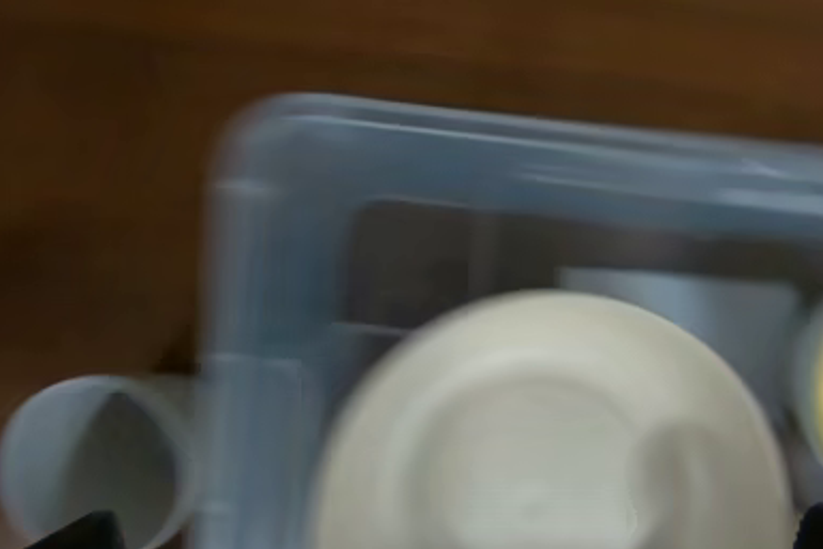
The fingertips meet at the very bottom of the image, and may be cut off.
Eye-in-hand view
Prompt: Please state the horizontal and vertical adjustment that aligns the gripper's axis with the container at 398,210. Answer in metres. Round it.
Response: Left: 0.04 m; down: 0.04 m.

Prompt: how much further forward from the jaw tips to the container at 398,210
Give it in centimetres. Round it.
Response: About 27 cm.

